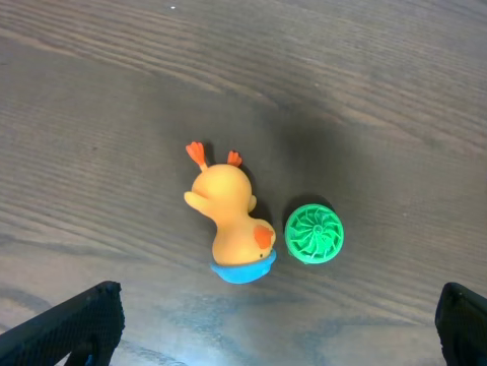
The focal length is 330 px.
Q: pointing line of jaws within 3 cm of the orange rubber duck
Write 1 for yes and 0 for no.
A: 0
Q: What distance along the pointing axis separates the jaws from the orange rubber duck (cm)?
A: Approximately 16.5 cm.
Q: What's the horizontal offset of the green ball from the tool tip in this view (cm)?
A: Right: 3.4 cm.
